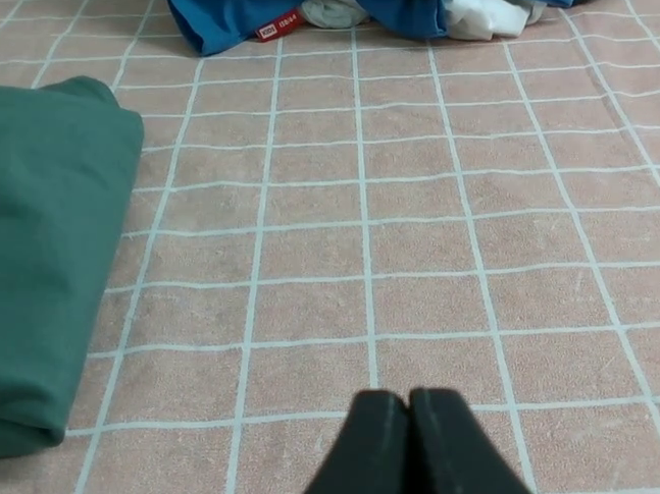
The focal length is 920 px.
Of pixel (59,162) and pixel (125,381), pixel (59,162) is higher.
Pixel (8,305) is 3 centimeters above the tabletop.
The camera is 24 centimeters above the tabletop.
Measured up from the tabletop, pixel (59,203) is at 4 centimeters.
